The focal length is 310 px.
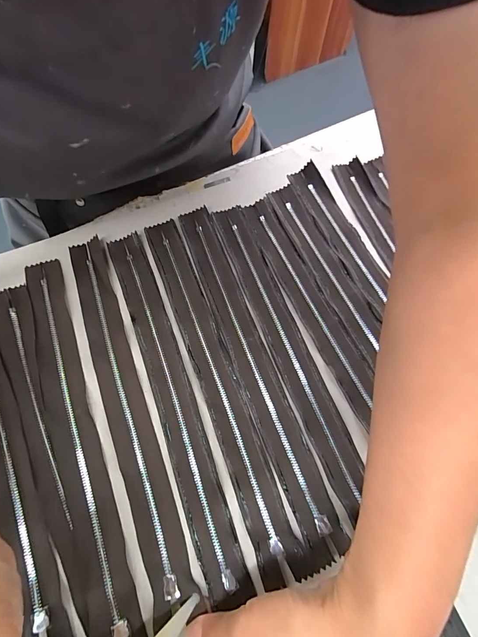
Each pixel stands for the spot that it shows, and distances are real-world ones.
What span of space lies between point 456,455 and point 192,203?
0.294m

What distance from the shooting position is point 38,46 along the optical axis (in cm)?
14.0

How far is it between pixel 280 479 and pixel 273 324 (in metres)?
0.128

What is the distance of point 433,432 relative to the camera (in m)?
0.145

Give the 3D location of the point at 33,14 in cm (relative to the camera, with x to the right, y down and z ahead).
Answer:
(-8.3, -12.2, 12.5)

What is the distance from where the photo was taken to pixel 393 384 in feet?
0.540

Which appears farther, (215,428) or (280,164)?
(280,164)

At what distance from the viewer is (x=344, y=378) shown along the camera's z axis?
270 mm

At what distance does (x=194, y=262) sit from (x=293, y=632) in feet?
0.873

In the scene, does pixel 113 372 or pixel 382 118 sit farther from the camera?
pixel 113 372

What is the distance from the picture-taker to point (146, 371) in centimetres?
26.0

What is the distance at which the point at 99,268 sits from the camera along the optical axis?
0.941 feet

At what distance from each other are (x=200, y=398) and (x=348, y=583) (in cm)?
15.1

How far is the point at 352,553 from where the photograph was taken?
0.508 feet

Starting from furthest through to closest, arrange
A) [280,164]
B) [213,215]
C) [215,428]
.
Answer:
[280,164] > [213,215] > [215,428]

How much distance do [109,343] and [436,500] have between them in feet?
0.798

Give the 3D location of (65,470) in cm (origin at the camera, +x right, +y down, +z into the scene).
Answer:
(-13.1, 11.5, 22.1)

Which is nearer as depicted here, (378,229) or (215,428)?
(215,428)

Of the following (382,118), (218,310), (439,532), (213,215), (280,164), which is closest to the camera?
(439,532)

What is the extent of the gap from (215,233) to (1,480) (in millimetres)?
274

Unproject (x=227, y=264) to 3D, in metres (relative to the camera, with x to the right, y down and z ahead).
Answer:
(-0.013, -0.052, 0.303)

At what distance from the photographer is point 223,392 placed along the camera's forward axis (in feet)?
0.846

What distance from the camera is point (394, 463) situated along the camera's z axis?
0.151 m
